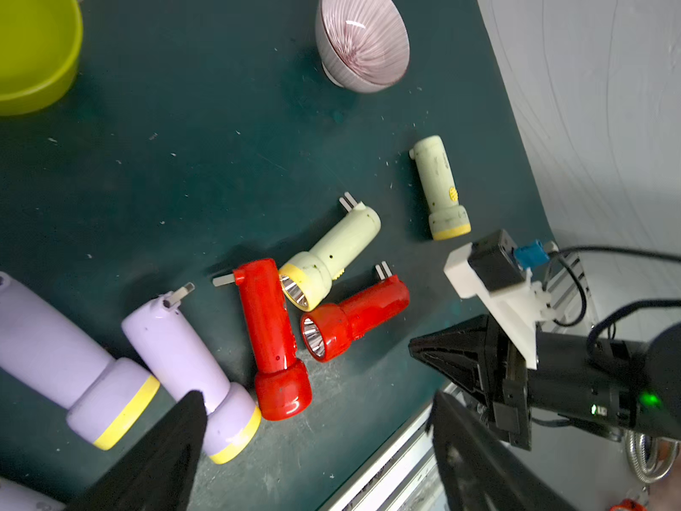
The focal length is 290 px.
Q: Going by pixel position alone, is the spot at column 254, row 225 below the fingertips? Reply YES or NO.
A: NO
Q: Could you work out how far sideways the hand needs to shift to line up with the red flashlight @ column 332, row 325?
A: Right by 1.3 centimetres
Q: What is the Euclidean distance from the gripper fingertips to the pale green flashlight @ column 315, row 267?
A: 15.9 centimetres
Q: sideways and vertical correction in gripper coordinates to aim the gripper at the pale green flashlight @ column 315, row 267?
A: Left by 0.2 centimetres and down by 4.0 centimetres
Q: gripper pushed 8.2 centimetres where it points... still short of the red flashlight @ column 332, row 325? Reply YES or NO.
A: YES
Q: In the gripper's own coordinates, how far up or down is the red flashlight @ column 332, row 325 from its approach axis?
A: Down by 8.4 centimetres
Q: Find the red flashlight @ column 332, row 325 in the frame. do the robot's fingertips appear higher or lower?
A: Lower
